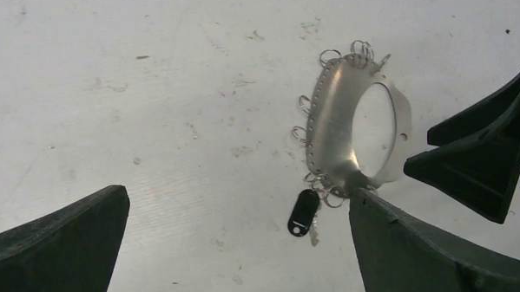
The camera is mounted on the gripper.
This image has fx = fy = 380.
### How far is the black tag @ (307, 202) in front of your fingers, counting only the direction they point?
11.6 centimetres

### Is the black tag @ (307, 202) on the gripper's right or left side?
right

